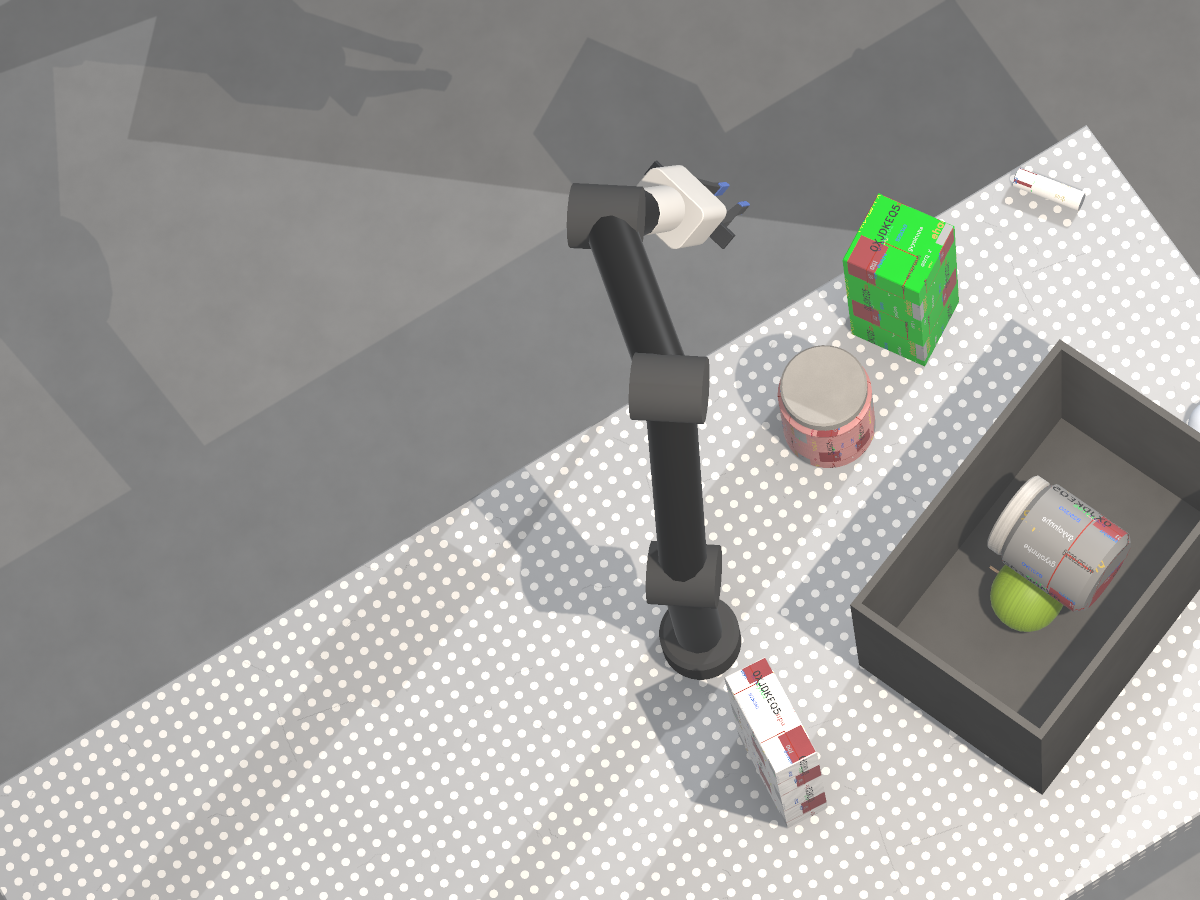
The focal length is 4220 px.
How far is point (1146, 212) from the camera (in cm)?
386.3
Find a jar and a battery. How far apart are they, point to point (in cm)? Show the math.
Jar: at (1059, 543), depth ≈ 361.0 cm
Battery: at (1049, 189), depth ≈ 386.2 cm
Offset in the image plane ≈ 31.9 cm
Depth offset = 386.2 - 361.0 = 25.2 cm
Total distance = √(offset in the image plane² + depth offset²) = √(31.9² + 25.2²) = 40.7 cm
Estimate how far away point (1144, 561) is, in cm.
374.4
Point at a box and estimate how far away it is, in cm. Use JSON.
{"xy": [776, 742], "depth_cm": 354.2}
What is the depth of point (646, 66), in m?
4.766
